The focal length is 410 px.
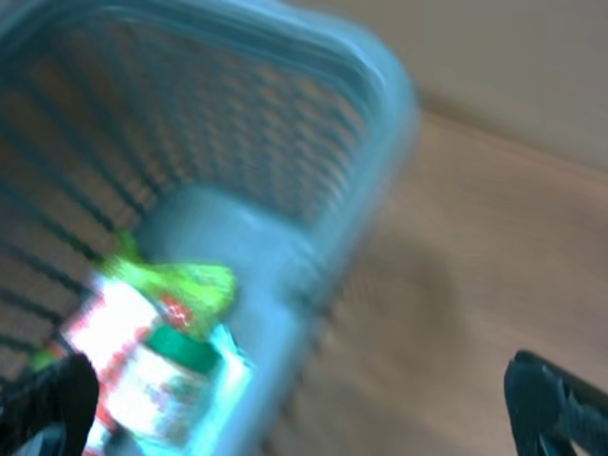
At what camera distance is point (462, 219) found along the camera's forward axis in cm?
51.0

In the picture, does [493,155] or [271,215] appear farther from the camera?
[493,155]

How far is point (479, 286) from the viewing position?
47.1cm

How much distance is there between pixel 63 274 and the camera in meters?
0.407

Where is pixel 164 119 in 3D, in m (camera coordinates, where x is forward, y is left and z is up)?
(0.419, 0.143, 0.110)

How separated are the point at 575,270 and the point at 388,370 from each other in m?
0.251

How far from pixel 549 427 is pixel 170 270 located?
1.294 feet

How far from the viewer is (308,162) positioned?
1.226ft

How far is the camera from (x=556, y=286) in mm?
466

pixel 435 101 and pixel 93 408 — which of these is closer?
pixel 93 408

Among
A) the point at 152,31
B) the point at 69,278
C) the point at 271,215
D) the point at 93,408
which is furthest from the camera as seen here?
the point at 271,215

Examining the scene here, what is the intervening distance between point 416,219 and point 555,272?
169 millimetres

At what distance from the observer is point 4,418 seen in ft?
0.222

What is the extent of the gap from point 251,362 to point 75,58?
31.3 centimetres

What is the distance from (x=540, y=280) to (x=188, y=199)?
426 millimetres

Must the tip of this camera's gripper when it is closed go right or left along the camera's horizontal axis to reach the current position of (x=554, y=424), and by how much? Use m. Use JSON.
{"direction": "right", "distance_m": 0.049}

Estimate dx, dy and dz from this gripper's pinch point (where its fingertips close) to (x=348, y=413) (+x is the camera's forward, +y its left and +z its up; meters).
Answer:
(0.323, -0.047, -0.155)

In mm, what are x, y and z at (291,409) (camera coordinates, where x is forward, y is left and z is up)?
(422, 12, -187)

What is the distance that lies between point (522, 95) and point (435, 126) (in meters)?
0.118

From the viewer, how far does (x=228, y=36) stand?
291 millimetres

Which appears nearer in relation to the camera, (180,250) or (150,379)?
(150,379)

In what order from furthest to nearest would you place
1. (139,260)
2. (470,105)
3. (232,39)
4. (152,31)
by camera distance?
(470,105), (139,260), (152,31), (232,39)

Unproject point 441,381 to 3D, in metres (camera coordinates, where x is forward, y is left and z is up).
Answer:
(0.427, -0.143, -0.161)

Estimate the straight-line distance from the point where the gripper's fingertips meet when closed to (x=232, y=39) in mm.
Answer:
265

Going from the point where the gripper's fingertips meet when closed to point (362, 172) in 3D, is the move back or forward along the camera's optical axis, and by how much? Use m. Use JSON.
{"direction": "forward", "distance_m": 0.120}

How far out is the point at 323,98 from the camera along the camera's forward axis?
29.7 centimetres

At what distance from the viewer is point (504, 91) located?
50.0cm
